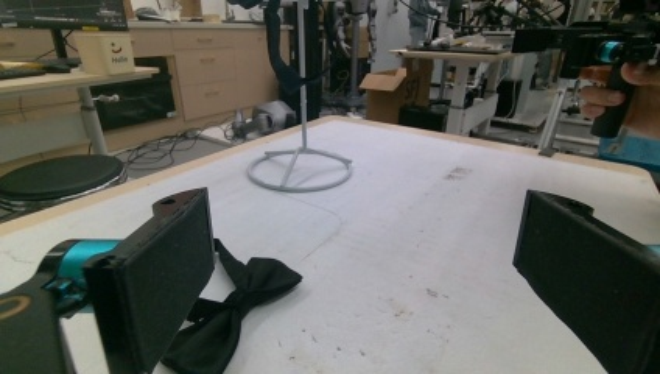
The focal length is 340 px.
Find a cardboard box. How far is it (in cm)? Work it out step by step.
Position in the image: (105, 53)
Edge pixels: (105, 31), (105, 74)
Apparent size = 74 - 31 = 43 px
True size ~ 15.6 cm
Distance = focal length * true size / apparent size = 340 * 15.6 / 43 = 123.3 cm
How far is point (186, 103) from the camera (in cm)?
273.8
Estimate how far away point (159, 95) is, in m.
2.586
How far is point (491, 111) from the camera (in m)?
2.655
